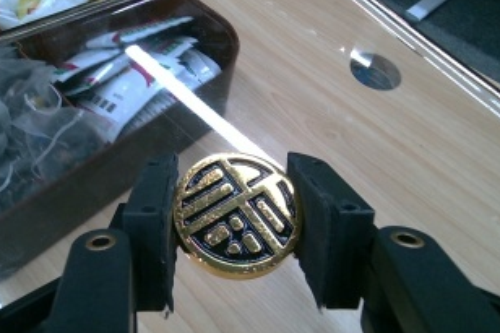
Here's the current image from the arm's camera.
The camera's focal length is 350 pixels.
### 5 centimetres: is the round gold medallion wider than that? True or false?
false

